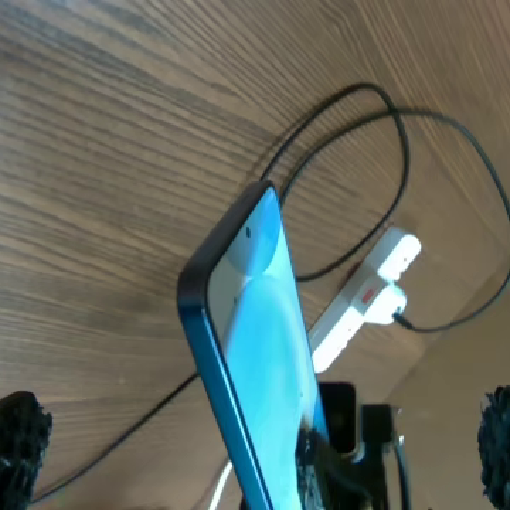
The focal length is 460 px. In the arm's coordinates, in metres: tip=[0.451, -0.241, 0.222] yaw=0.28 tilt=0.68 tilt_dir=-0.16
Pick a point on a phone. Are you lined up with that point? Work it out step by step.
Phone: at (238, 303)
Where the gripper would land if lowered vertically: (211, 346)
Offset right in the image ~ 0.014 m
Offset up in the image ~ -0.003 m
Image right, in the arm's axes = (cos(yaw), sin(yaw)) = (cos(0.28), sin(0.28)) = (0.961, 0.276)
Image up, in the arm's axes = (-sin(yaw), cos(yaw)) = (-0.276, 0.961)
Move = offset right * image right + offset up * image up = 0.014 * (0.961, 0.276) + (-0.003) * (-0.276, 0.961) = (0.014, 0.001) m
Goal = tip + move = (0.451, -0.241) + (0.014, 0.001) = (0.465, -0.240) m
Distance to move = sqrt(0.014**2 + 0.001**2) = 0.014 m
Lined up (within 0.02 m)? 0.014 < 0.02, so yes
